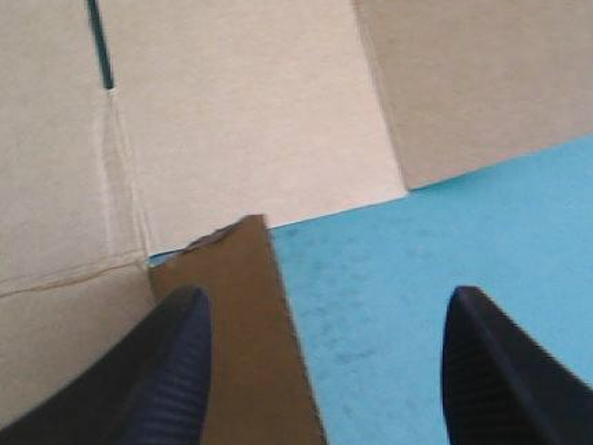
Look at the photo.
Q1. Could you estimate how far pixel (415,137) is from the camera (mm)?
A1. Roughly 274 millimetres.

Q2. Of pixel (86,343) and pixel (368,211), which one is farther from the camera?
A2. Pixel (368,211) lies farther out.

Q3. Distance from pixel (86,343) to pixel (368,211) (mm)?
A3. About 111 millimetres.

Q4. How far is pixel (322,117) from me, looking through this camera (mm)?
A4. The depth is 264 millimetres.

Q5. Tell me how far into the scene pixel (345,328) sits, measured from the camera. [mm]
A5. Looks like 253 millimetres.

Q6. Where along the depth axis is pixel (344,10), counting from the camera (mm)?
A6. Close to 275 millimetres.

